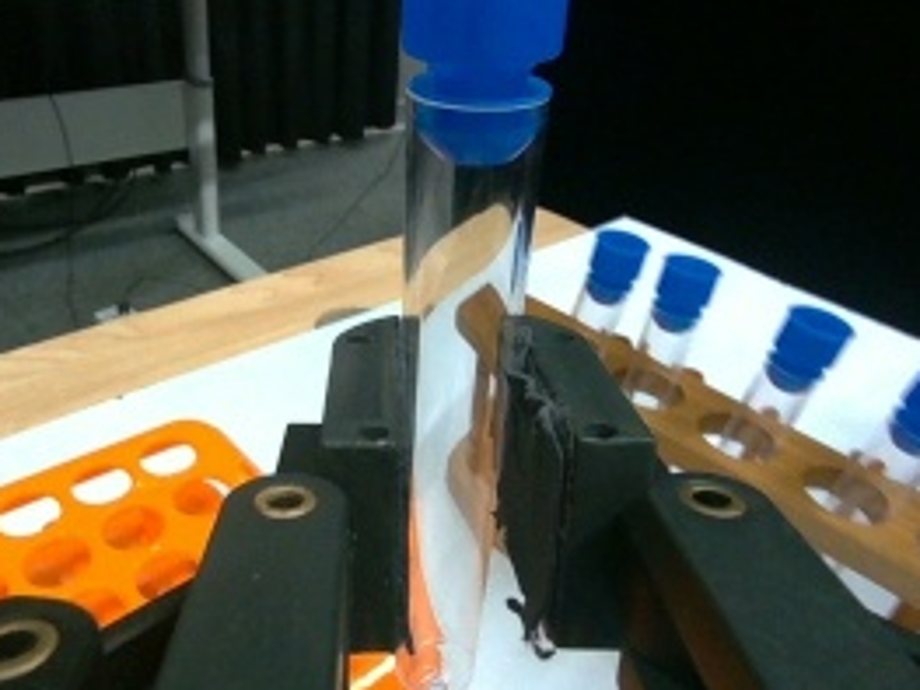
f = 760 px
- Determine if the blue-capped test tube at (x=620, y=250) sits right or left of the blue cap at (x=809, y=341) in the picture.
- Left
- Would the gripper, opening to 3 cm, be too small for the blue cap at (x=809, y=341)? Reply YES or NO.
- NO
